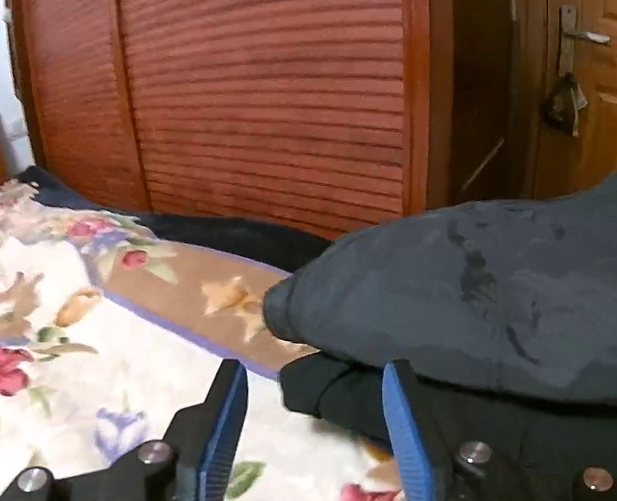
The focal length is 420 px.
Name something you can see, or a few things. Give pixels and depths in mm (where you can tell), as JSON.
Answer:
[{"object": "dark garment", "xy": [514, 288]}, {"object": "wardrobe", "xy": [268, 14], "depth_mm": 574}]

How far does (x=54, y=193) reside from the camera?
113.3 cm

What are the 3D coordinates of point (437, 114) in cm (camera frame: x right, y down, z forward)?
(16.9, -18.0, 51.6)

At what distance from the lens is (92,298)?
23.36 inches

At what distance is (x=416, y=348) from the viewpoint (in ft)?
0.964

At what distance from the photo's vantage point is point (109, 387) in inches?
18.47

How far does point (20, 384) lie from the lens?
1.523ft

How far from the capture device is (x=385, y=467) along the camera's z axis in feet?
1.130

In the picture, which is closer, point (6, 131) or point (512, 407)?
point (512, 407)

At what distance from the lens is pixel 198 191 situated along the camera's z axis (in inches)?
33.51

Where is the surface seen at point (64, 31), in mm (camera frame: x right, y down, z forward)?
(-694, -626, 933)

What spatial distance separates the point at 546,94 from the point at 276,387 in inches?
34.32

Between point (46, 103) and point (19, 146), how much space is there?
569mm

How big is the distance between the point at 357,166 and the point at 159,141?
0.481 metres

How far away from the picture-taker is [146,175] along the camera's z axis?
0.943 m

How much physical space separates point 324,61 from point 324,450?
0.504 meters

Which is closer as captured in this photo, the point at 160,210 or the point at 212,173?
the point at 212,173

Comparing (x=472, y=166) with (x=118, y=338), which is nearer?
(x=118, y=338)
